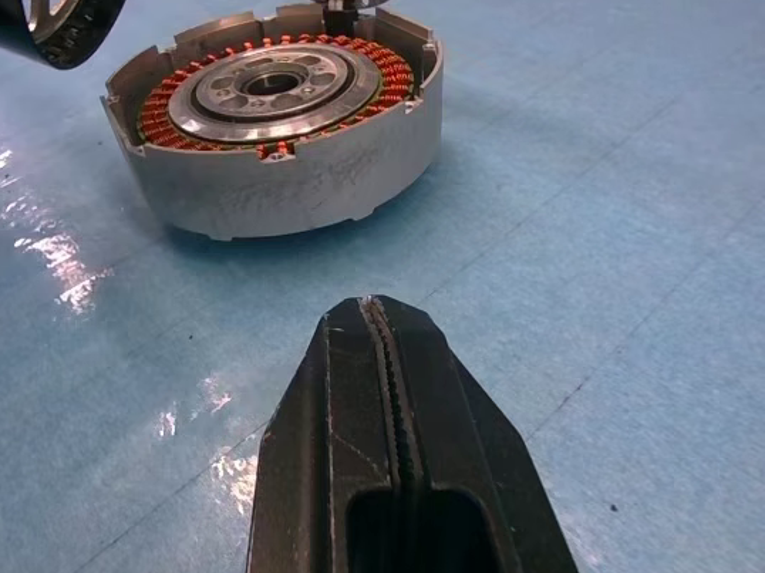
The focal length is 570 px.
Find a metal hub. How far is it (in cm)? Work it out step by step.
Pixel: (283, 90)
Opposite edges: (169, 107), (380, 78)
Size in the image = √((380 - 169)² + (107 - 78)²) = 213 px
Real size ≈ 6.5 cm
Depth = focal length × real size / size in the image = 570 × 6.5 / 213 = 17.4 cm
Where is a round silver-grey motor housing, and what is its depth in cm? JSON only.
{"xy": [239, 192], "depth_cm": 15.0}
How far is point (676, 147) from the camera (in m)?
0.182
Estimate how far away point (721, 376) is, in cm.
12.3
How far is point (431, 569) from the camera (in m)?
0.063
